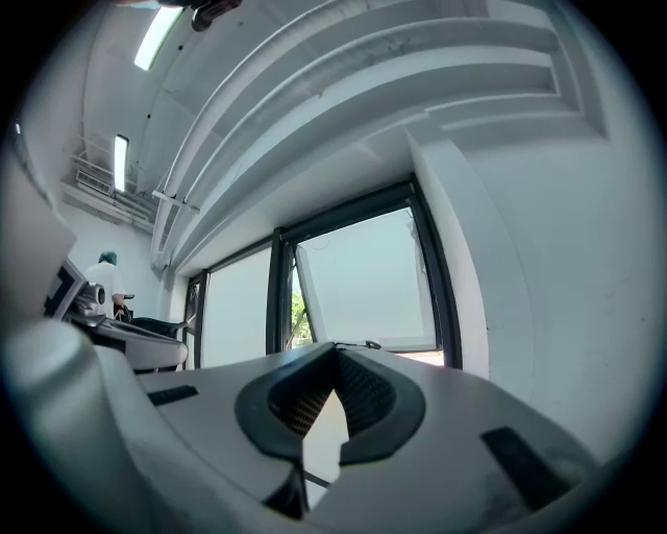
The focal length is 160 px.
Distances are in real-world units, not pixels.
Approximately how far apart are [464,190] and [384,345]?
86.6 cm

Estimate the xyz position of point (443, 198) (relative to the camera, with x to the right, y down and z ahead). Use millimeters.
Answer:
(294, -173, 357)

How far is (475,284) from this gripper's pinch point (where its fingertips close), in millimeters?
334

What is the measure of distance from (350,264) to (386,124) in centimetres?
72.6

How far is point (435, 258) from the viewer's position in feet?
1.81

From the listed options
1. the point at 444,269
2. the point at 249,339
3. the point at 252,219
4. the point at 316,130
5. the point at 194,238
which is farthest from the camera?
the point at 194,238

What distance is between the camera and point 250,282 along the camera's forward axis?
4.446ft

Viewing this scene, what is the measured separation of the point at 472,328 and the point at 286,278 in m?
0.96

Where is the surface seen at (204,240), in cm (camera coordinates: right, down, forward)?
(-125.5, -21.9, 126.9)

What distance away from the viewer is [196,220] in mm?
1224

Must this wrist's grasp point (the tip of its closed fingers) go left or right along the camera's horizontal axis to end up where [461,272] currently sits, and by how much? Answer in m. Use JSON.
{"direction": "right", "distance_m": 0.346}

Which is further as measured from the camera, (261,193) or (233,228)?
(233,228)

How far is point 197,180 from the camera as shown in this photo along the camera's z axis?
2.662 feet

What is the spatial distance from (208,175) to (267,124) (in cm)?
56.0

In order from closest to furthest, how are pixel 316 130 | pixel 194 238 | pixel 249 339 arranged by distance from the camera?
pixel 316 130 < pixel 249 339 < pixel 194 238

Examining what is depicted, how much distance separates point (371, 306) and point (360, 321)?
0.417 feet

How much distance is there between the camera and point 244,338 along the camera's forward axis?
1272 mm

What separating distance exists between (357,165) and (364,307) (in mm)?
757

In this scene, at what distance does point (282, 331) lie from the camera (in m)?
0.86

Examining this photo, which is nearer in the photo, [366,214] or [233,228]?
[366,214]

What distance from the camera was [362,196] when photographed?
82.7 cm

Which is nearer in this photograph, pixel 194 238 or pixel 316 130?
pixel 316 130

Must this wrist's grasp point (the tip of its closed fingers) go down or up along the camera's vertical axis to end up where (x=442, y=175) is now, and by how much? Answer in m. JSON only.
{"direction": "up", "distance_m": 0.286}

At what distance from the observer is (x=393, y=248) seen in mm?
825

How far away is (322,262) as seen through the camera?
1.04 metres

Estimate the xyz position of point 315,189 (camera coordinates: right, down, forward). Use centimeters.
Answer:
(-9.9, -38.9, 78.2)

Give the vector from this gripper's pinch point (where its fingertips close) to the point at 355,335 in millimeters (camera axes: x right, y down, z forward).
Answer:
(144, 401, 825)
